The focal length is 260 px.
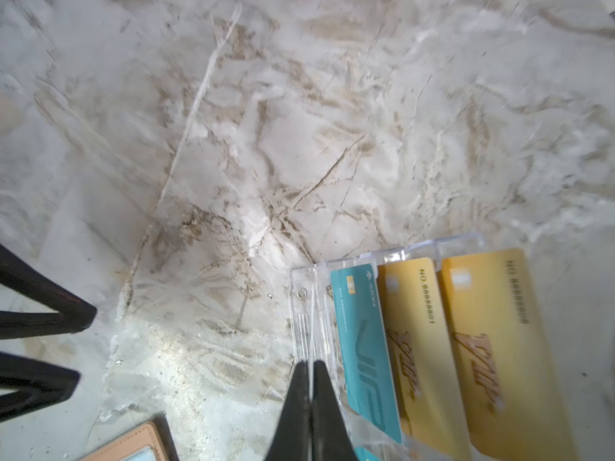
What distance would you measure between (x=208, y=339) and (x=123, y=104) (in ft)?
0.707

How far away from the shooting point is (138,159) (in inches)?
9.22

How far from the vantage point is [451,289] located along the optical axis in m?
0.129

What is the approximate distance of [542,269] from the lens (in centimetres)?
21.5

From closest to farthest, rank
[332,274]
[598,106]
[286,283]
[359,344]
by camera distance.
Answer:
[359,344], [332,274], [286,283], [598,106]

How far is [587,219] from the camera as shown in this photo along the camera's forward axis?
222 millimetres

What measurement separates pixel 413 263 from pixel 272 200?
133mm

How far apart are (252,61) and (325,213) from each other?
158 millimetres

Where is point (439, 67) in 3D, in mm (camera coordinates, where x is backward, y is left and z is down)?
(-248, -128, -149)

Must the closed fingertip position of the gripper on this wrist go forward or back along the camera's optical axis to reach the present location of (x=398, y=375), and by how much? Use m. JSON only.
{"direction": "forward", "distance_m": 0.048}

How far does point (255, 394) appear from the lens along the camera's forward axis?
201mm

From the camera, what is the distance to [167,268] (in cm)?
21.8

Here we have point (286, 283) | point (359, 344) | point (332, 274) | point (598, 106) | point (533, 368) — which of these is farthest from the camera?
point (598, 106)

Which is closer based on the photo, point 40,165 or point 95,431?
point 95,431

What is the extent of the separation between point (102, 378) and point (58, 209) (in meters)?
0.139

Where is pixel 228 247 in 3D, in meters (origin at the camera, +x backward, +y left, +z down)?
(-0.220, 0.066, 0.014)

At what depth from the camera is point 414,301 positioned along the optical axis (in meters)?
0.132

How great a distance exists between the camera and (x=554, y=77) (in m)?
0.245

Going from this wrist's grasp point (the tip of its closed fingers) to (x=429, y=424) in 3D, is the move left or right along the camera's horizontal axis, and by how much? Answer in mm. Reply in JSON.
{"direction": "right", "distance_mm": 60}

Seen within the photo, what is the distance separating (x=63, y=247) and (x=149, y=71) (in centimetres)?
16.7

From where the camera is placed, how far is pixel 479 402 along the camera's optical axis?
120 mm

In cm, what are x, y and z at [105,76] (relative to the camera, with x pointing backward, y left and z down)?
(-24.9, 19.2, -13.7)

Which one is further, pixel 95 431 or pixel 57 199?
pixel 57 199

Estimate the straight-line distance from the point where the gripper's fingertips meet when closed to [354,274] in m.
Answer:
0.073

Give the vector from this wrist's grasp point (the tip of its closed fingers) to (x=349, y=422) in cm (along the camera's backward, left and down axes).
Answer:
(-9.3, -3.0, 8.0)

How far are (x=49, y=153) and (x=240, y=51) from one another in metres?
0.194

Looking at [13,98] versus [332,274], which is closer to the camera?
[332,274]
